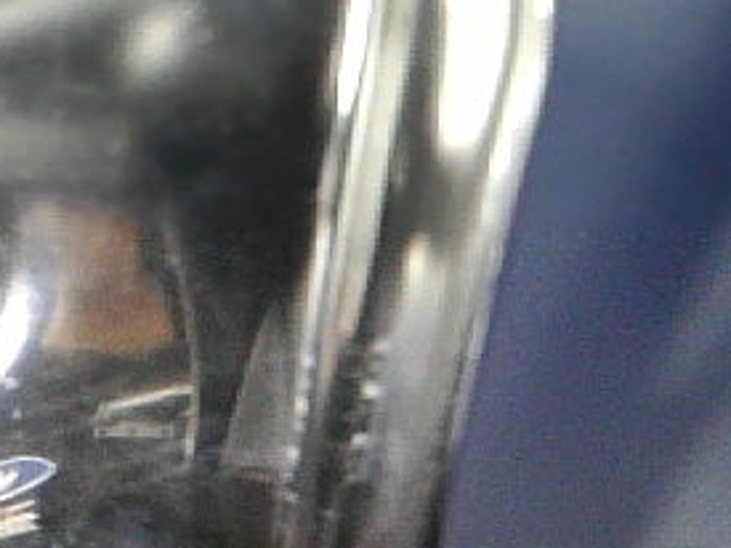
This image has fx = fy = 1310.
> Estimate the distance that separates the surface at (381, 147) and the surface at (586, 517).
(1) 6.2 centimeters (2) 8.8 centimeters (3) 12.6 centimeters (4) 4.3 centimeters
3
> Calculate the distance from the surface at (94, 182) to the surface at (312, 461).
(1) 11.5 centimeters (2) 6.2 centimeters (3) 3.3 centimeters
3
> i need the depth for the surface at (291, 166)
(1) 12.3 centimeters (2) 17.8 centimeters
1
> i need the depth for the surface at (312, 461)
(1) 8.5 centimeters (2) 6.0 centimeters (3) 12.1 centimeters (4) 17.2 centimeters
3
> What depth would a depth sensor at the camera report for the surface at (267, 528)?
(1) 12.8 centimeters (2) 22.1 centimeters
1
> Estimate the distance that separates the surface at (291, 166) and the surface at (237, 461).
(1) 6.1 centimeters (2) 4.3 centimeters (3) 3.0 centimeters
3
> Which of the two, the surface at (586, 517) or the surface at (237, 461), is further from the camera?
(1) the surface at (586, 517) (2) the surface at (237, 461)
1
